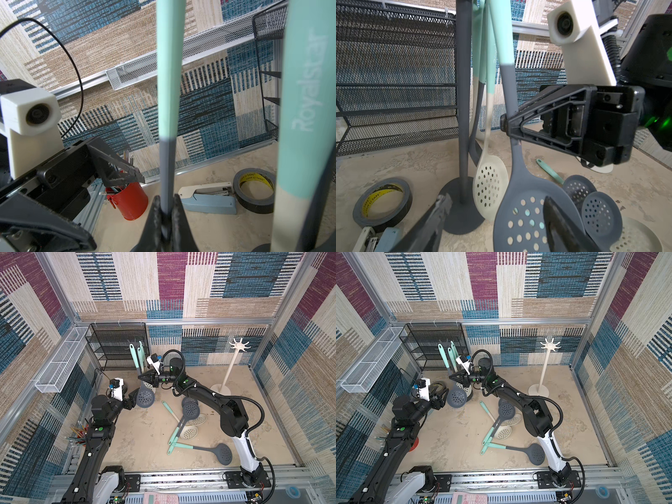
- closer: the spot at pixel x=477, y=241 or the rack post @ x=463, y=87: The rack post @ x=463, y=87.
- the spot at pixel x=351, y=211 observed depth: 30.6cm.
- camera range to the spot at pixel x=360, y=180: 36.4cm.
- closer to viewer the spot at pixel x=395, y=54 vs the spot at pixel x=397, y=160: The spot at pixel x=395, y=54.
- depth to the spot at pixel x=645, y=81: 16.2cm.
